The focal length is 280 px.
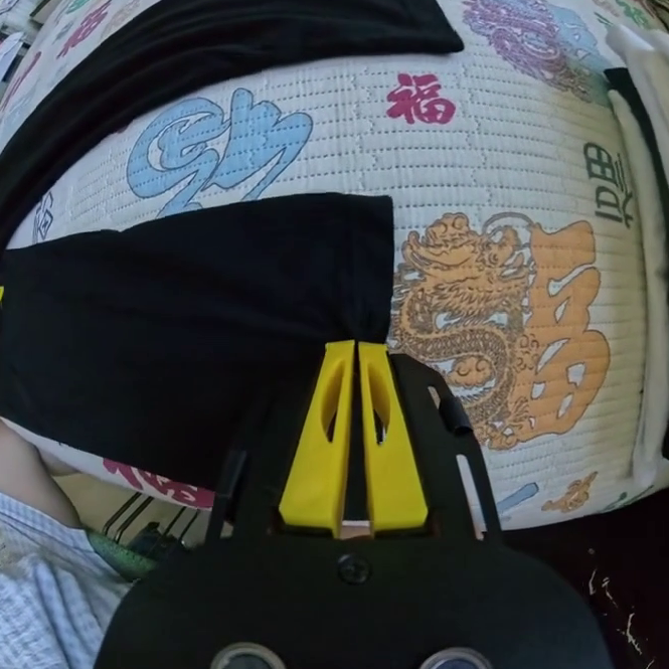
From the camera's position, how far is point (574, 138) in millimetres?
133

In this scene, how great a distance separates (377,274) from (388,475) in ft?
0.41

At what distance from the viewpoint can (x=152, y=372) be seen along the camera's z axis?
0.672ft

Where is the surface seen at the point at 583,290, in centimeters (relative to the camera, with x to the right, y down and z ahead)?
(17.5, -3.5, 14.9)

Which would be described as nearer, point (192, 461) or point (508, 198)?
point (508, 198)

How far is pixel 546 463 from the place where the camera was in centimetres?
17.1

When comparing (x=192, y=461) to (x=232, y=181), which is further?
(x=192, y=461)

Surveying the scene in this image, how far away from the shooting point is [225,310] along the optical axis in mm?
186

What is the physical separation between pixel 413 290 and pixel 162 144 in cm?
22.4

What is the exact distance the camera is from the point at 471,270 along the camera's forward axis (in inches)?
6.28

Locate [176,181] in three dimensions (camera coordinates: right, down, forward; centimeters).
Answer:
(-11.8, -11.3, 17.6)

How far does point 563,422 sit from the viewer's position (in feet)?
0.54

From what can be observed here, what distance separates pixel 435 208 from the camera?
0.16 meters

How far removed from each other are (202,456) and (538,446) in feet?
0.90

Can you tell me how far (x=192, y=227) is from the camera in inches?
6.97

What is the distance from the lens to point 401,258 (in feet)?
0.54

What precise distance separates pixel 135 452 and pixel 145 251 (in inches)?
7.28

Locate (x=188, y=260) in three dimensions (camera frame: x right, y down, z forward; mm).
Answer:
(-103, -53, 183)

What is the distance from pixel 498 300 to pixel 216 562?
18.6 centimetres

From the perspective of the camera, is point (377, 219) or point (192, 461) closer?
point (377, 219)

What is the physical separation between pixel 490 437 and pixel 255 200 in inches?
8.99
